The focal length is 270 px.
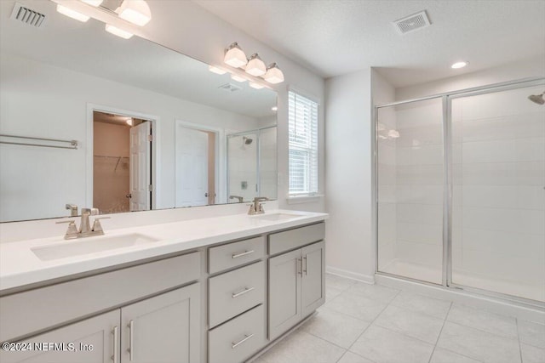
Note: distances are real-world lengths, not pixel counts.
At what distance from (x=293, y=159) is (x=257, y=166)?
56 cm

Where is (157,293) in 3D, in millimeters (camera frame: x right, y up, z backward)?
(-486, -473, -1128)

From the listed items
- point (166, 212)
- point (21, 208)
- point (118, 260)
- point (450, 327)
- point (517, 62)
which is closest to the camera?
point (118, 260)

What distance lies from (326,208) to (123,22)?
2633mm

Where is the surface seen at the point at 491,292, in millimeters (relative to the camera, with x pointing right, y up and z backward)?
(1977, -998, -2416)

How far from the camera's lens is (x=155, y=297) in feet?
3.68

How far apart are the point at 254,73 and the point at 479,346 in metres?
2.58

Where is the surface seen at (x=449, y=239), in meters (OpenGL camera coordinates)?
(1.79, -0.59, -2.72)

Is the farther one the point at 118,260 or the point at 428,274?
the point at 428,274

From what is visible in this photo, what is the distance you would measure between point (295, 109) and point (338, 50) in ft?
2.22

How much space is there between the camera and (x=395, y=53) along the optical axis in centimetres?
264

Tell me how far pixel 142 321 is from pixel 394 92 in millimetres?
3859

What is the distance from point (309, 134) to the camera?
3.05 m

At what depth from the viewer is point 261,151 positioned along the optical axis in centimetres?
243

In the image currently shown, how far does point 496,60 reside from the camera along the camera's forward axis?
2816 mm

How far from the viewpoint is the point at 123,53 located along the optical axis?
1.57 metres

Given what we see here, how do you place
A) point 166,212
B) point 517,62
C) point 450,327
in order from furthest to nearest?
point 517,62, point 450,327, point 166,212

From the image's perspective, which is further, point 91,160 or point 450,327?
point 450,327

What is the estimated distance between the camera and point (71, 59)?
1.39 meters

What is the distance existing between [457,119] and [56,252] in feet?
11.4

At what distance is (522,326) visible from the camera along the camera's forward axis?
6.83 feet

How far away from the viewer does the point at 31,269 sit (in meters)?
0.83

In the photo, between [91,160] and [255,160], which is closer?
[91,160]
